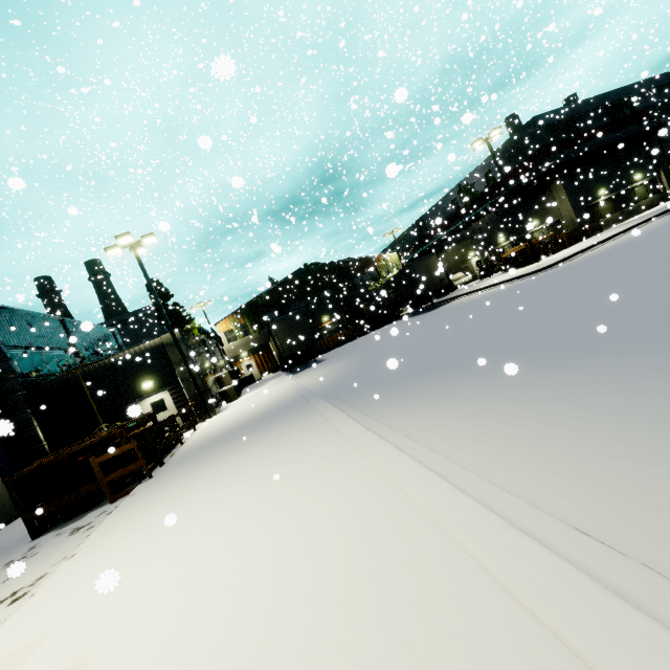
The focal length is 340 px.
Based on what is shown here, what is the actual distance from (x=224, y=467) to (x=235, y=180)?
5622mm

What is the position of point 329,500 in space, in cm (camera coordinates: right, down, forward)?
(-6, 184, 371)

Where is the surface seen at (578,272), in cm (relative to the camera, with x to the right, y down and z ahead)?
(1005, -257, 1384)

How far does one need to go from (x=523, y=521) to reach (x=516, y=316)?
927 cm

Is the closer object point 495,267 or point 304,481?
point 304,481

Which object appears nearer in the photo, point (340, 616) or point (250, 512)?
point (340, 616)

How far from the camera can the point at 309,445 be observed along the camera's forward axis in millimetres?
5957

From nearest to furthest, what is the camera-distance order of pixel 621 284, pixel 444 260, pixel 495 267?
pixel 621 284
pixel 495 267
pixel 444 260

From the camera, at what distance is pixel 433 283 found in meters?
27.0

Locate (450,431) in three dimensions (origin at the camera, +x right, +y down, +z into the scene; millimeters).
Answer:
(1628, 1363, 4715)

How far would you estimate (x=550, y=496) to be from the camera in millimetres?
2783

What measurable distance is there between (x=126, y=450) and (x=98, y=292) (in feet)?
188

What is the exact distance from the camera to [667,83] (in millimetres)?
31125

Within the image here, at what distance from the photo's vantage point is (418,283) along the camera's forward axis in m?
26.8

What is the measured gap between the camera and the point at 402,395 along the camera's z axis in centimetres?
754

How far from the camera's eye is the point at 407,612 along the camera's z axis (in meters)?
2.02

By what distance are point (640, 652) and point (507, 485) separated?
5.95 ft

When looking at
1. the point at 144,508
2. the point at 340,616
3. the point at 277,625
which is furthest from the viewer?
the point at 144,508

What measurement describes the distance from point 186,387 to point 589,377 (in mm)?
17270

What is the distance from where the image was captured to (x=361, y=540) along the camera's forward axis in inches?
112

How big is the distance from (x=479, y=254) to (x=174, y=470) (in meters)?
39.9

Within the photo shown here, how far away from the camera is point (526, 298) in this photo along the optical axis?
1306 cm

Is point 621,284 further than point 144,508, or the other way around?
point 621,284
